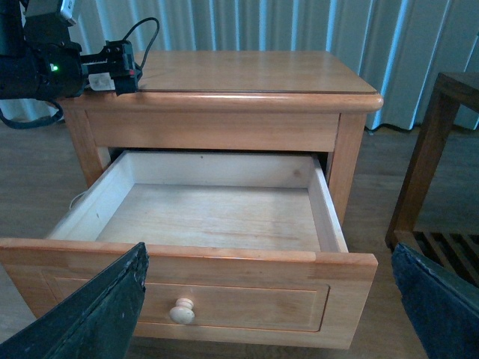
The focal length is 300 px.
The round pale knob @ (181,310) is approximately 2 centimetres in width.
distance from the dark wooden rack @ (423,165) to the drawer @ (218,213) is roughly 51 centimetres
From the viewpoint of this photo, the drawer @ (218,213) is 49 centimetres away.
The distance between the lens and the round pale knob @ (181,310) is 30 centimetres.
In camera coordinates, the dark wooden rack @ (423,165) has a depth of 69 centimetres.
